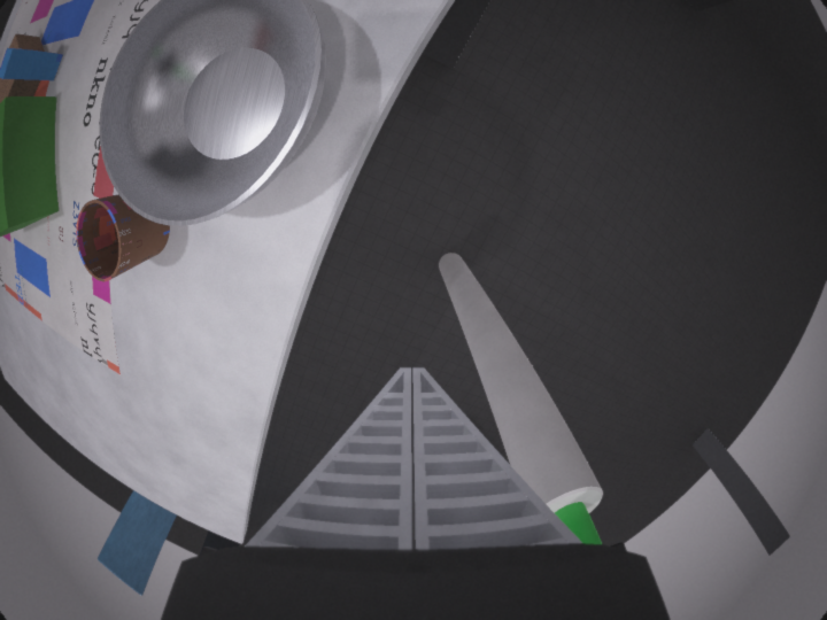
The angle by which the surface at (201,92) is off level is 0 degrees.
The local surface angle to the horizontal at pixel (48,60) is 90 degrees.
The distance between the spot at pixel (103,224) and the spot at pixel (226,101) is 11.3 centimetres.
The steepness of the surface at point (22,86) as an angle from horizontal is 90 degrees.
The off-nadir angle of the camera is 24 degrees.
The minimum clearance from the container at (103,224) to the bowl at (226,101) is 1.1 centimetres.
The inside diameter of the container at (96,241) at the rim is 4.4 centimetres.
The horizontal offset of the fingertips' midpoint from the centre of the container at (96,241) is 18.4 centimetres.
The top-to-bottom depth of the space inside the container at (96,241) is 3.9 centimetres.
